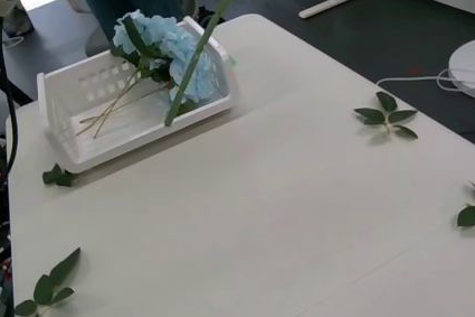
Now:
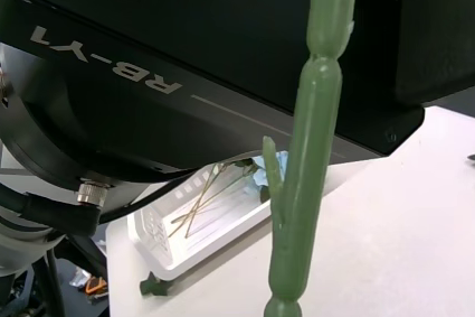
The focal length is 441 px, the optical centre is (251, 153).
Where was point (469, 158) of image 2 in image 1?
[355, 111]
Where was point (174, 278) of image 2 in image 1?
[81, 172]
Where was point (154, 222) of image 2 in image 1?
[64, 118]
